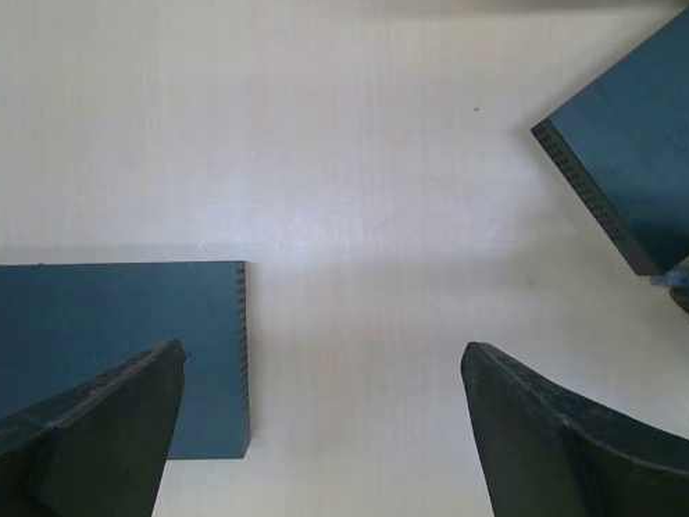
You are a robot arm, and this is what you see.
The spot at pixel (466,198) closer than 600 mm to the lens? Reply YES or NO.
YES.

From this vantage point, how far off is the spot at pixel (407,95)? Tell me briefly.
Close to 293 mm.

Compute the depth of the spot at pixel (203,45) in camera coordinates. Answer in a sentence.
I'd say 291 mm.

What's the depth to the spot at pixel (685,139)? Answer in a sentence.
The camera is 271 mm from the spot at pixel (685,139).

Find the distance between the spot at pixel (203,45) and the spot at pixel (685,139). Tell me briefly.
Looks like 250 mm.

Measure the spot at pixel (517,417) to the spot at pixel (286,42), straight line. Answer in a sentence.
It's about 244 mm.

I want to know how far the spot at pixel (517,417) is from the camera. Tell me briefly.
106 mm from the camera.

Looking at this photo, what's the depth of the spot at pixel (286,42)? Tell me briefly.
Maybe 292 mm.

